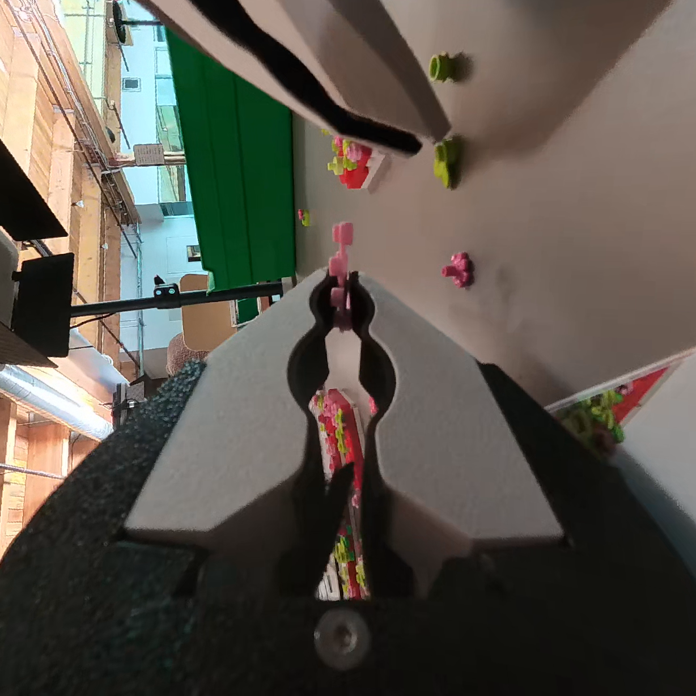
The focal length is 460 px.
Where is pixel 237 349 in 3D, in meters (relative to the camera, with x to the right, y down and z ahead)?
(-0.024, 0.000, 0.099)

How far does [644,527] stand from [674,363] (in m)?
0.024

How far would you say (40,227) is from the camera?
647 millimetres

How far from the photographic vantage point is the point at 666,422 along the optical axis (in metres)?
0.073

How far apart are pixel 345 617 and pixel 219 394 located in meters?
0.047

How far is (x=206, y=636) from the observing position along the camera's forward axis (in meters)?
0.051

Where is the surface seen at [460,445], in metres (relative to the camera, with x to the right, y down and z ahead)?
(0.019, 0.016, 0.079)

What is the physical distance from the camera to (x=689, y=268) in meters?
0.067

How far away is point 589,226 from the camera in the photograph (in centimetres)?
8.4

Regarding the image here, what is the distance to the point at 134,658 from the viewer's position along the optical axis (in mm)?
49

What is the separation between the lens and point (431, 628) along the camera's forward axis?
5.3 centimetres

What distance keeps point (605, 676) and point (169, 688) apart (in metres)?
0.044

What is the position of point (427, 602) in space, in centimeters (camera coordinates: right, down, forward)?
(0.9, 2.9, 5.5)

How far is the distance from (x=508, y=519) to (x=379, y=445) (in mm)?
22

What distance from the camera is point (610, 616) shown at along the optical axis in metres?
0.058

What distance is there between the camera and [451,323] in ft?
0.477
